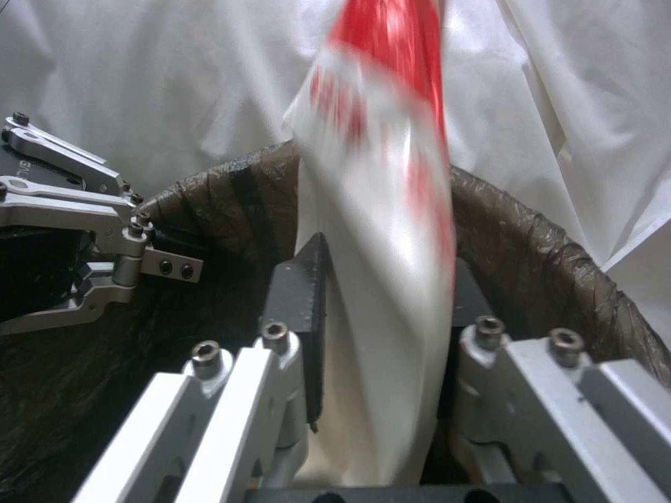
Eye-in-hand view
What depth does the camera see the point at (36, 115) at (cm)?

Approximately 25.4 centimetres

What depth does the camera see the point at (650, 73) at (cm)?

Approximately 29.4 centimetres

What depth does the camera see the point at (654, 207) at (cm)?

Approximately 31.6 centimetres

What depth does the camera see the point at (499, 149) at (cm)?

Approximately 31.1 centimetres

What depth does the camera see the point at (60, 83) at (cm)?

Approximately 25.9 centimetres

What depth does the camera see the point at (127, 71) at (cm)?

Approximately 28.0 centimetres

